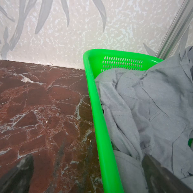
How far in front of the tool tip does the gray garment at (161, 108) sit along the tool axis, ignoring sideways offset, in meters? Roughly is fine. 0.16 meters.
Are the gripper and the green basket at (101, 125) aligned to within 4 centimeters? Yes.
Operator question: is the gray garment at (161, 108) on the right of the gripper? Yes.
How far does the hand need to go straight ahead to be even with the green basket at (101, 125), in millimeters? 39 millimeters.
